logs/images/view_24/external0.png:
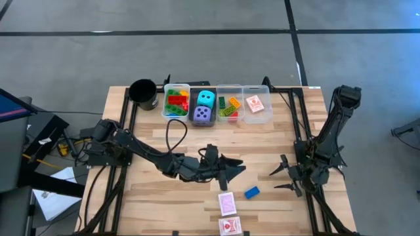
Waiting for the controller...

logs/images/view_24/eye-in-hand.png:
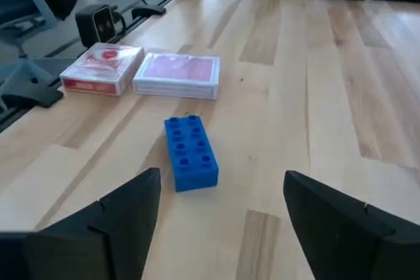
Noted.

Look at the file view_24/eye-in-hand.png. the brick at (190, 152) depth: 20.1cm
